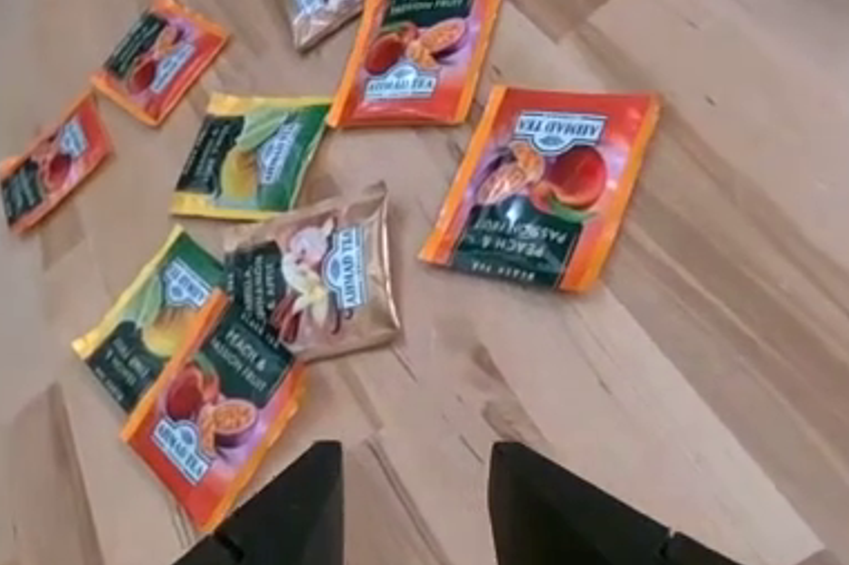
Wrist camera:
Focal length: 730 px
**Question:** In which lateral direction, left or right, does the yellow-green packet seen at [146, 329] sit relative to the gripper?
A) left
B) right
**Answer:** A

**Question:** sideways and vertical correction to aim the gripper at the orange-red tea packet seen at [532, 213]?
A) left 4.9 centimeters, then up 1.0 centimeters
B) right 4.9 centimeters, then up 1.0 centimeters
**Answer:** B

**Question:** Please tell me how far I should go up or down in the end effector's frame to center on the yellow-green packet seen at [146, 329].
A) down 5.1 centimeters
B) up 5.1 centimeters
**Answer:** A

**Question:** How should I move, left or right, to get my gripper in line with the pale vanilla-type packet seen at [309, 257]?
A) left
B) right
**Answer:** A

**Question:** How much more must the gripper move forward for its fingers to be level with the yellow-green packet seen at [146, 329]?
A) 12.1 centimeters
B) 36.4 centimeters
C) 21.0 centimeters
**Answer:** C

